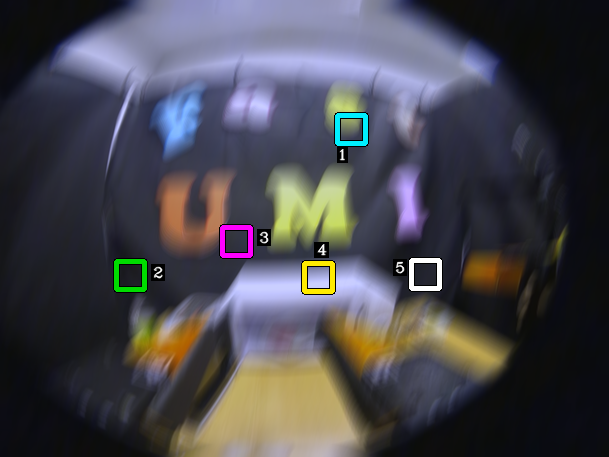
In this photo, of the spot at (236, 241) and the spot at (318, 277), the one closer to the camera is the spot at (318, 277).
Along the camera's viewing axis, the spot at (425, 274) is 32.5 inches out.
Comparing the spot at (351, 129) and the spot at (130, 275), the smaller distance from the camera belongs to the spot at (130, 275).
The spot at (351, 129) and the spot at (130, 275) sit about 47.1 inches from each other.
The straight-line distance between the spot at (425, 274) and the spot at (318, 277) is 24.4 inches.
